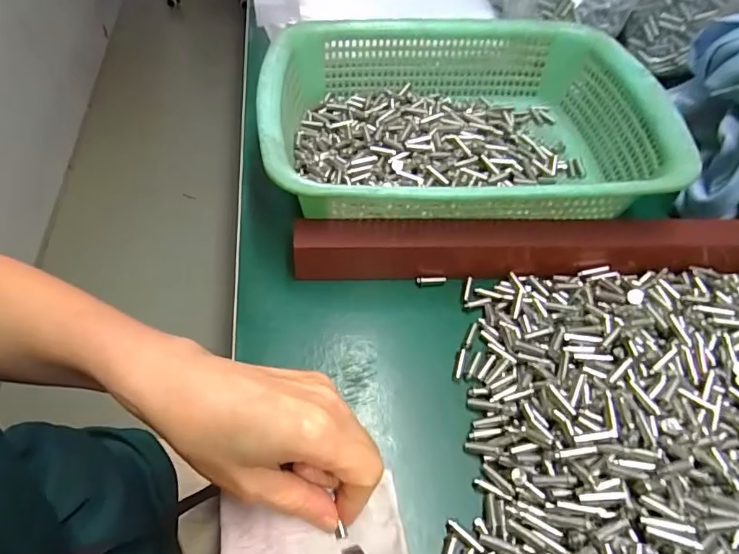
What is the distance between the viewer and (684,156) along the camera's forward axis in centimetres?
31.1

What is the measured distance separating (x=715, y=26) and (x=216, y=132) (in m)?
1.666

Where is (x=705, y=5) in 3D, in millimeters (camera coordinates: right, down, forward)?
(324, -263, 458)

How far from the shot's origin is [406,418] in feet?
1.527

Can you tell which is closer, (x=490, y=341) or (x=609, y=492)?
(x=609, y=492)

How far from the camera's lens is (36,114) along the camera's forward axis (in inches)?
56.35

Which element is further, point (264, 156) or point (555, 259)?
point (555, 259)

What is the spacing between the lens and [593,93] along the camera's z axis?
16.27 inches

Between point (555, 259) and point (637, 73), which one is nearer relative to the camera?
point (555, 259)

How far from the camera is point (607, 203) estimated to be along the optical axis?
323 mm

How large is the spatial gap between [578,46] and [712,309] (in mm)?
258

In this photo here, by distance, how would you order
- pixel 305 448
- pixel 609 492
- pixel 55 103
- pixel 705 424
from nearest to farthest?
pixel 305 448
pixel 609 492
pixel 705 424
pixel 55 103

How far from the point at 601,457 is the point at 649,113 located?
0.261m

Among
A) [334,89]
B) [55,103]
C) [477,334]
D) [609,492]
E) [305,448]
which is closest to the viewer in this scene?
[305,448]

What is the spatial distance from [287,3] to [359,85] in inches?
7.58

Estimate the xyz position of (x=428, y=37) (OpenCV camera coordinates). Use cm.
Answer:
(5.3, -21.7, 41.9)

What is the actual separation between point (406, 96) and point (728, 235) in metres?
0.276

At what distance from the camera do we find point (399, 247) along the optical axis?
1.001ft

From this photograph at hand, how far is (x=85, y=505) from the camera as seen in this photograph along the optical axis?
31.6cm

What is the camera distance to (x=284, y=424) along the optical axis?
0.199 metres

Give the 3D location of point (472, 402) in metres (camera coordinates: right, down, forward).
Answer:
(0.063, 0.077, 0.278)

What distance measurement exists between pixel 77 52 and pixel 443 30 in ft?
4.528

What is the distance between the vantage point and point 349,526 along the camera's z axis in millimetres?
229
